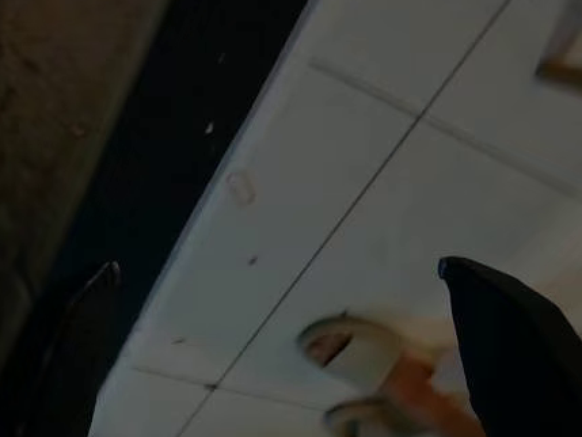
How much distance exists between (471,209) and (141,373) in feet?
2.074

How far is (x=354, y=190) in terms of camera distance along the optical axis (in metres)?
0.867

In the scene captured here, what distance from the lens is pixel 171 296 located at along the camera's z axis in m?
0.910

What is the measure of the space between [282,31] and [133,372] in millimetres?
647

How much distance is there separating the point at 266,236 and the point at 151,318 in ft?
0.793

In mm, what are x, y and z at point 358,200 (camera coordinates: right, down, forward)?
(102, -29, 879)

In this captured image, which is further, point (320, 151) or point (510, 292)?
point (320, 151)

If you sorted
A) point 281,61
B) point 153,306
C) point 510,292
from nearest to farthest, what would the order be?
point 510,292 → point 281,61 → point 153,306

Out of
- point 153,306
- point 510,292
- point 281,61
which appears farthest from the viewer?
point 153,306

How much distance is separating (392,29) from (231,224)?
1.174ft

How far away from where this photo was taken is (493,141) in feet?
2.873

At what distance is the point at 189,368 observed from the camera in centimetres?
101.3

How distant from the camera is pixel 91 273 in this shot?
99mm

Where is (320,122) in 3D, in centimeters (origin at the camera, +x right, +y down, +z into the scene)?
(4.1, -13.5, 79.2)

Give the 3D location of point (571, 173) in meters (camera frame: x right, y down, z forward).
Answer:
(0.443, -0.073, 0.939)

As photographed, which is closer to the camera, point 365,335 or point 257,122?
point 257,122

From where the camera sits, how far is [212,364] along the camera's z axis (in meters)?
1.018

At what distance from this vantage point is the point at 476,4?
2.438 feet

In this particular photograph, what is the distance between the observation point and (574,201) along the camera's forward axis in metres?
0.975

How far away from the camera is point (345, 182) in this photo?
0.855 meters

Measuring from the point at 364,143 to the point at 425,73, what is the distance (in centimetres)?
12.5

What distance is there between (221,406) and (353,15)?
0.753m
